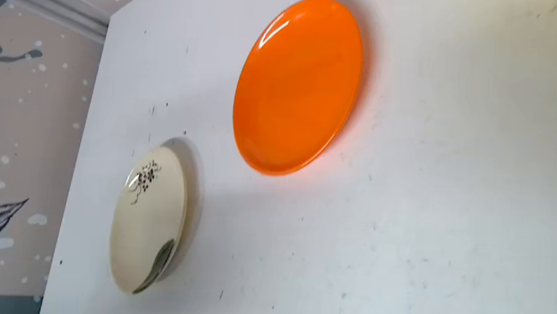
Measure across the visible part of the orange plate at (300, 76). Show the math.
Real size ≈ 15.0 cm
Edges: (256, 169), (339, 3)
Size in the image = √((339 - 256)² + (169 - 3)²) = 186 px
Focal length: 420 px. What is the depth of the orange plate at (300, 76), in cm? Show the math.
Distance from the camera = focal length × real size / size in the image = 420 × 15.0 / 186 = 33.9 cm
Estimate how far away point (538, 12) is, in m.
0.253
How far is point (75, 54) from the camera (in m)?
0.767
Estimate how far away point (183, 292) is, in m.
0.410
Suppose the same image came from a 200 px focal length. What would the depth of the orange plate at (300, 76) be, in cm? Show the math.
Distance from the camera = focal length × real size / size in the image = 200 × 15.0 / 186 = 16.1 cm
